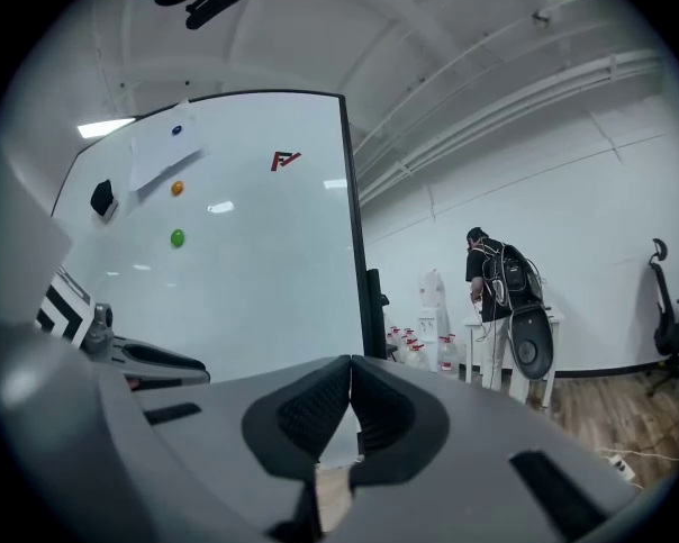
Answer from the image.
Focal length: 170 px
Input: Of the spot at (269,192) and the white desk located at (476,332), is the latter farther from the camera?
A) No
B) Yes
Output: B)
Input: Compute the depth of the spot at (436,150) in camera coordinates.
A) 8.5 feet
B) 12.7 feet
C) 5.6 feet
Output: C)
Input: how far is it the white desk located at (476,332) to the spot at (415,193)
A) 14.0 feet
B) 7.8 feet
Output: B)
